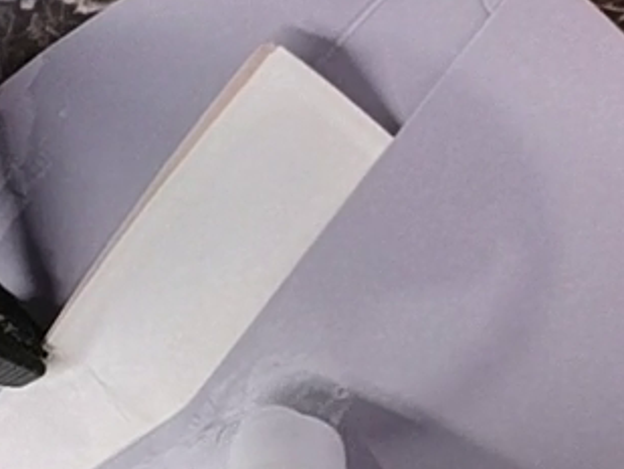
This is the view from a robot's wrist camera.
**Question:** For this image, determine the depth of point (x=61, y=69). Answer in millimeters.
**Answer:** Close to 148 mm.

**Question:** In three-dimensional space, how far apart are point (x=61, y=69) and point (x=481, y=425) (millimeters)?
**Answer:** 117 mm or so.

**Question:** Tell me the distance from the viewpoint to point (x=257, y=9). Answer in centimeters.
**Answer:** Looks like 13.3 cm.

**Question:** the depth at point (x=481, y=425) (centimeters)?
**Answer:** 12.0 cm, roughly.

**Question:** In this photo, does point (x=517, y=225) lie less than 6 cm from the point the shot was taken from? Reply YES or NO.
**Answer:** NO

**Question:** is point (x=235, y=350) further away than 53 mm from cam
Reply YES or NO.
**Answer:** YES

